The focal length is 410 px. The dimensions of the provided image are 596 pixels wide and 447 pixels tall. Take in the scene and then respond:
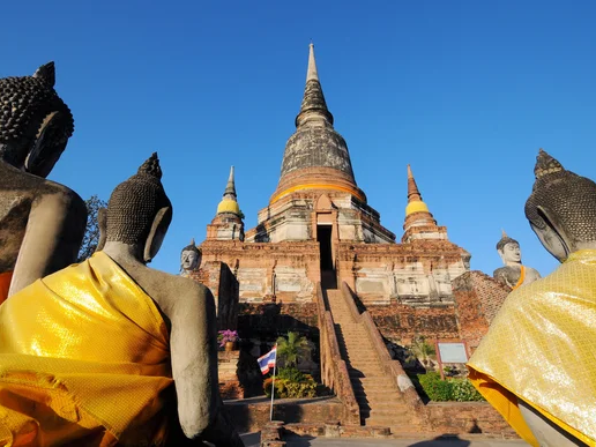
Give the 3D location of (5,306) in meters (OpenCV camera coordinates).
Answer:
(-1.33, 0.38, 1.83)

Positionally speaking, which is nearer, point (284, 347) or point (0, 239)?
point (0, 239)

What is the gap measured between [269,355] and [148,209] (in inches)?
319

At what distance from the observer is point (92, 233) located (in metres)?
18.1

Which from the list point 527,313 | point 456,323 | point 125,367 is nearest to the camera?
point 125,367

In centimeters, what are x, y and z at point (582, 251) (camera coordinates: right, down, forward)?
(150, 15, 218)

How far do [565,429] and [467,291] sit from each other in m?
14.1

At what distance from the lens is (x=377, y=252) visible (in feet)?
64.7

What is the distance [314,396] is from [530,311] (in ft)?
33.1

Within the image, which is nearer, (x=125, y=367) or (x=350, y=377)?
(x=125, y=367)

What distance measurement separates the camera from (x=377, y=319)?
603 inches

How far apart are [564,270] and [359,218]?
2152 cm

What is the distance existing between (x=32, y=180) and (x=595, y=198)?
3239 mm

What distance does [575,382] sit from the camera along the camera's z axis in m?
1.80

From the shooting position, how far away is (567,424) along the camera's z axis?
174cm

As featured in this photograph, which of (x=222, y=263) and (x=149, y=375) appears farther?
(x=222, y=263)

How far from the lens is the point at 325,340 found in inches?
517

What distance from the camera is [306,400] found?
10.2 metres

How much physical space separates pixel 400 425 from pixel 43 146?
892cm

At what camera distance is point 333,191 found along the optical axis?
990 inches

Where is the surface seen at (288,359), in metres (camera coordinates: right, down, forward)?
(-0.31, 4.25, 12.71)

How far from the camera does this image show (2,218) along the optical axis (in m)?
2.24

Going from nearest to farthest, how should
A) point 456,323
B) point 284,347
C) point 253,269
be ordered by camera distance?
point 284,347 → point 456,323 → point 253,269
